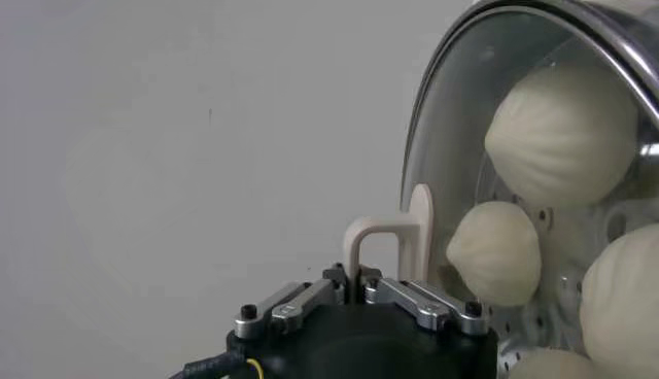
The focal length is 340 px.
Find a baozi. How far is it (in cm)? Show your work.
Location: (492, 250)
Opposite edges: (493, 202), (493, 304)
Span in the image = 304 - 202 = 102 px
Real span ≈ 7.7 cm
Distance = focal length * real span / span in the image = 340 * 7.7 / 102 = 25.7 cm
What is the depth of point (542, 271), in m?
0.23
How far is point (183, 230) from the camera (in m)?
0.49
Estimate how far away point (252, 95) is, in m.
0.48
